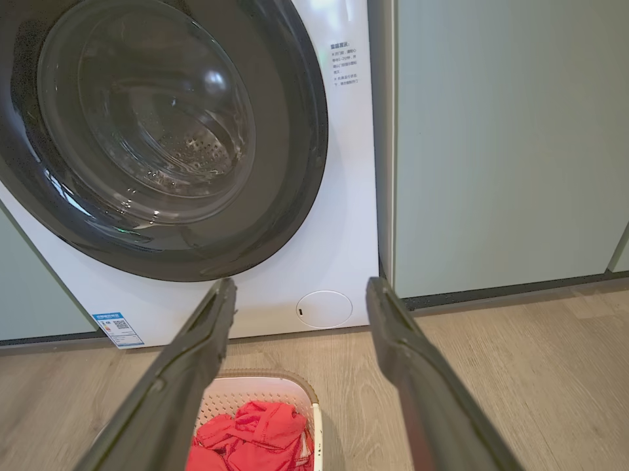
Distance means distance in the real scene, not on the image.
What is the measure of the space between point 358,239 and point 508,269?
311mm

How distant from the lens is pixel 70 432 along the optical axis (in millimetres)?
598

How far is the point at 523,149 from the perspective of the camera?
490 millimetres

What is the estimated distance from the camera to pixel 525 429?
0.511 metres

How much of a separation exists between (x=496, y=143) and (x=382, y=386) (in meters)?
0.457

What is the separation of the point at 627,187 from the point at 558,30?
1.019 feet

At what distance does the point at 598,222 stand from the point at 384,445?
0.532 m

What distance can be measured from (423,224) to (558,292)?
16.30 inches

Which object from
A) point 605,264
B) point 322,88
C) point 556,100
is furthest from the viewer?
point 605,264

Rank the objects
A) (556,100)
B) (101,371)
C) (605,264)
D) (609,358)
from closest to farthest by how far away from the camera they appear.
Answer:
(556,100) → (609,358) → (605,264) → (101,371)

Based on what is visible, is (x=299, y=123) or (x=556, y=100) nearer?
(x=299, y=123)

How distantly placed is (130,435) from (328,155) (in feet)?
1.416

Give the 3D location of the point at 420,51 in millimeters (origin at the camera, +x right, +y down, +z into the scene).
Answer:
(132, -230, 405)

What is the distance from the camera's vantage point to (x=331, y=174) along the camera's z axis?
1.560 ft

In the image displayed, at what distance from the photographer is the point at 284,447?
1.489 ft

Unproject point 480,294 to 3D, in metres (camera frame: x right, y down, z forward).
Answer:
(0.336, 0.121, 0.674)

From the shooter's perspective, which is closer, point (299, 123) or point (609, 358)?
point (299, 123)

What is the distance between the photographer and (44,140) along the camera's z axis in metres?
0.435

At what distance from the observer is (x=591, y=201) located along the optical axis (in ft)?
1.812

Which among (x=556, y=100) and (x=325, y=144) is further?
(x=556, y=100)

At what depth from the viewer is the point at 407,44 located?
0.400m

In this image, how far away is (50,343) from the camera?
2.650ft

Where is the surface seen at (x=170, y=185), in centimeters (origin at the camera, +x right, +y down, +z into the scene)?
(-23.0, -8.0, 50.2)
